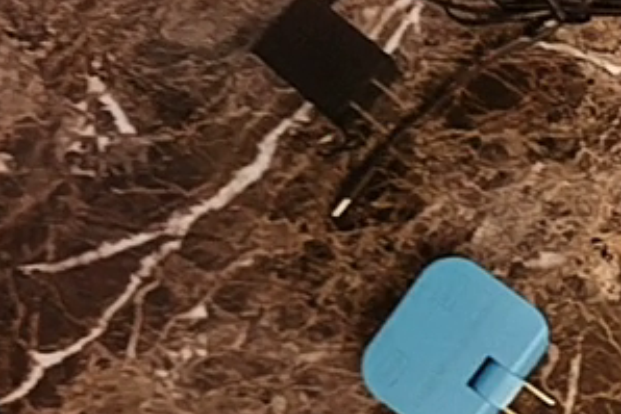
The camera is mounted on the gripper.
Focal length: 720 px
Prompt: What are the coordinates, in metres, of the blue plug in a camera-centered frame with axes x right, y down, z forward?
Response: (0.044, 0.053, 0.269)

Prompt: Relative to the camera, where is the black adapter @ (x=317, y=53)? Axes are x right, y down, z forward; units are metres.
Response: (-0.005, -0.068, 0.279)

